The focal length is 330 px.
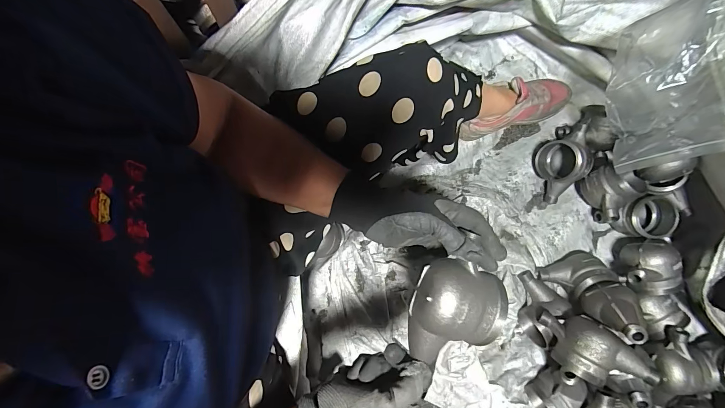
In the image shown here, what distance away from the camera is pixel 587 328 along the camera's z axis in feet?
1.707

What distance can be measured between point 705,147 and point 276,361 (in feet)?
2.149

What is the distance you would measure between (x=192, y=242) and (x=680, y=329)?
0.771 metres

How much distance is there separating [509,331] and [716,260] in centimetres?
34.1

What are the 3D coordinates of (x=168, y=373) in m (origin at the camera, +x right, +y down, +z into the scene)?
(-0.121, 0.105, 0.206)

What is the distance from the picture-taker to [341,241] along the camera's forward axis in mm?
677

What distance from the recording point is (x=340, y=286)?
25.39 inches

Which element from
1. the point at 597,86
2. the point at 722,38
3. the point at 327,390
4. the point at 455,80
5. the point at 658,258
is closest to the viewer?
the point at 327,390

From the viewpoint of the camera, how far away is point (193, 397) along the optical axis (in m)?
0.217

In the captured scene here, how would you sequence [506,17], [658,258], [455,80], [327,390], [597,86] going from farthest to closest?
[597,86] > [506,17] > [658,258] > [455,80] > [327,390]

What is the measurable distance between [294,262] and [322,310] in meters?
0.230

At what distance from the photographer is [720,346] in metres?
0.583

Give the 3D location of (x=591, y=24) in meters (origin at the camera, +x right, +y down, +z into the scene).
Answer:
(0.407, -0.318, 0.588)

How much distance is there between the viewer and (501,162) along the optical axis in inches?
28.82

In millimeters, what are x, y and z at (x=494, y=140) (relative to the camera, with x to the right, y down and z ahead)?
(298, -144, 749)

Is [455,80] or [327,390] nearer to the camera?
[327,390]

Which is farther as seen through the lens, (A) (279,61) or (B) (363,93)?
(A) (279,61)

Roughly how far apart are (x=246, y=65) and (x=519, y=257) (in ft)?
1.926

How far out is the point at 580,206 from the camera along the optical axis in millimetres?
692

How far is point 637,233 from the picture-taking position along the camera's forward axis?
2.119 feet

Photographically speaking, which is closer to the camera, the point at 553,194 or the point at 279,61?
the point at 279,61

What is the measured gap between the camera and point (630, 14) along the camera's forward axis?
0.562 meters

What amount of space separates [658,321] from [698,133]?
0.337 meters
